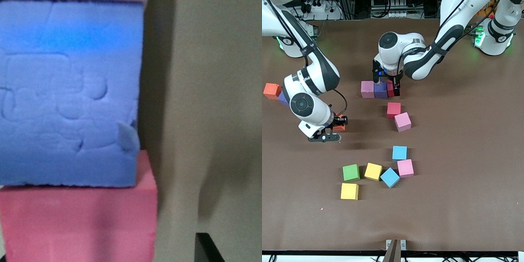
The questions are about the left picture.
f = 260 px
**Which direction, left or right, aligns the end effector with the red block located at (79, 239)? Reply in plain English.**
The lateral correction needed for the red block located at (79, 239) is to the left.

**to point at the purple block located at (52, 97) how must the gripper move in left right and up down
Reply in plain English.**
The in-plane displacement between the gripper axis and the purple block located at (52, 97) amounts to 0.017 m left and 0.085 m up.

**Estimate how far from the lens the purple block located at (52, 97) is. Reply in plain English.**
Relative to the camera, the purple block located at (52, 97) sits at a depth of 0.087 m.

